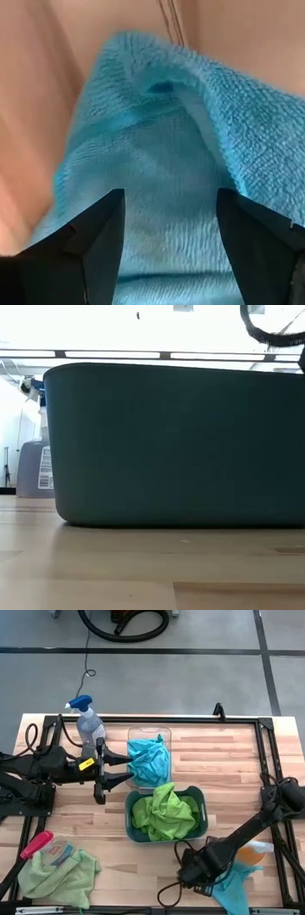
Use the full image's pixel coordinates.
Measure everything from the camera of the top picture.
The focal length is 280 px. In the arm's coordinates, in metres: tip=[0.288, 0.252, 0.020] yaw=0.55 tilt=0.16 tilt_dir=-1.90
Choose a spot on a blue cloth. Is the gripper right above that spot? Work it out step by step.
Blue cloth: at (228, 161)
Spot straight below the gripper: (176, 188)
Gap right in the image ≈ 0.020 m
Gap up in the image ≈ 0.015 m
Image right, in the arm's axes = (cos(yaw), sin(yaw)) = (cos(0.55), sin(0.55)) = (0.853, 0.523)
Image up, in the arm's axes = (-sin(yaw), cos(yaw)) = (-0.523, 0.853)
Move = gap right * image right + gap up * image up = 0.020 * (0.853, 0.523) + 0.015 * (-0.523, 0.853) = (0.009, 0.023) m
Goal = tip + move = (0.288, 0.252) + (0.009, 0.023) = (0.297, 0.275) m
Length of the move = sqrt(0.009^2 + 0.023^2) = 0.025 m
Lined up (within 0.02 m)? 0.025 >= 0.02, so no
